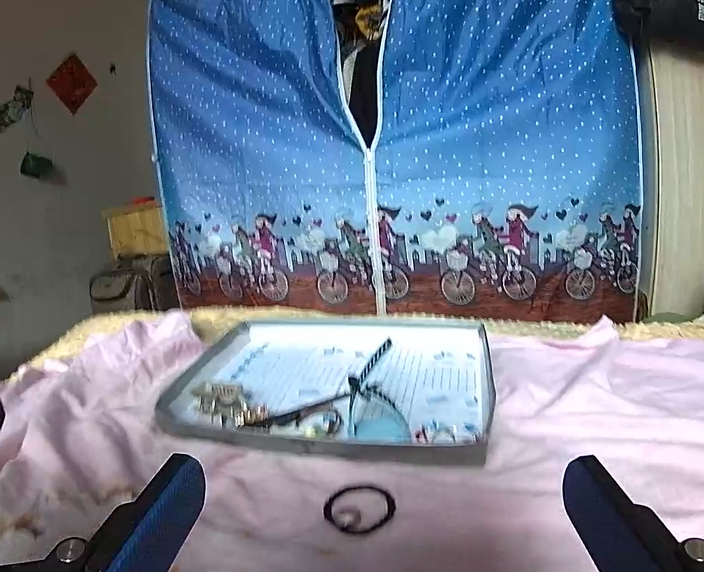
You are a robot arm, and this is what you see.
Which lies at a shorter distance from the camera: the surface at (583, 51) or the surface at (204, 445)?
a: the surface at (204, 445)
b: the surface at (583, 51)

a

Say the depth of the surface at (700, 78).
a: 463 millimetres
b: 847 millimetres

b

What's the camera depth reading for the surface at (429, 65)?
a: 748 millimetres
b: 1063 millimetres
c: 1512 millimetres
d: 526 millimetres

b

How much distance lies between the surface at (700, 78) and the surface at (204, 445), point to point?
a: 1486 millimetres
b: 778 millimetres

a

